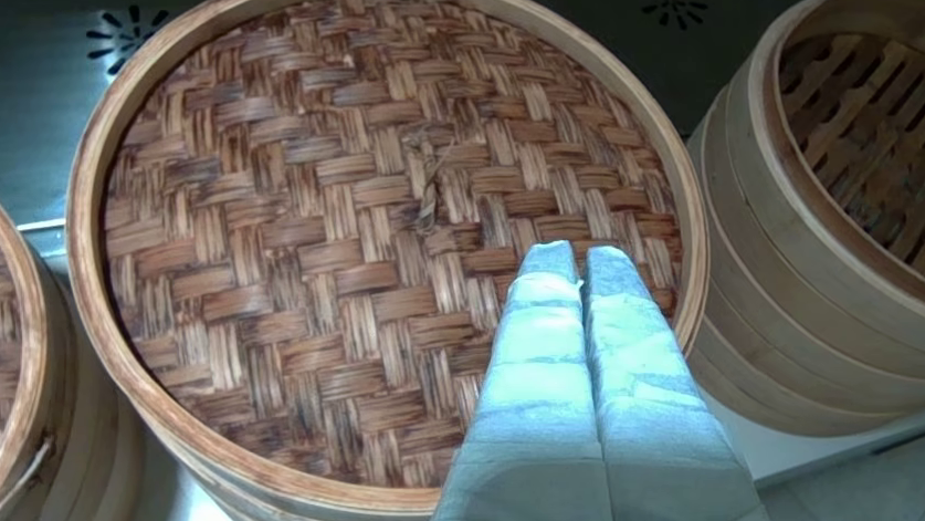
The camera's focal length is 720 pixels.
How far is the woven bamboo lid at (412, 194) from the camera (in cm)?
32.0
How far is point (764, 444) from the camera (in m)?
0.51
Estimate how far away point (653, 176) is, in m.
0.34
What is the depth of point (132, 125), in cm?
30.2
